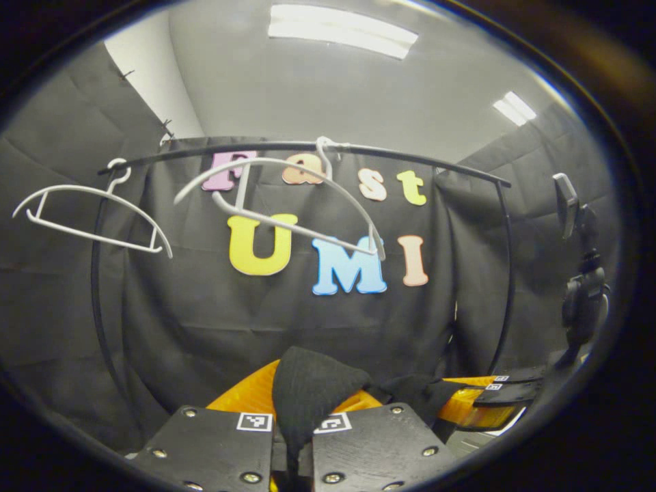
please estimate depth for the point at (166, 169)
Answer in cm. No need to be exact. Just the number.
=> 96
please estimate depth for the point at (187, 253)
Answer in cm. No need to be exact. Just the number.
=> 82
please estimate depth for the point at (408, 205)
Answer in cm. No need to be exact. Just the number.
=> 110
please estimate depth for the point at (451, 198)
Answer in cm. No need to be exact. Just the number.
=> 112
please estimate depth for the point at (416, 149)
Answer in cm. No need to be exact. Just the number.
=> 259
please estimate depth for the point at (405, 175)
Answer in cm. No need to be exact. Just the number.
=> 117
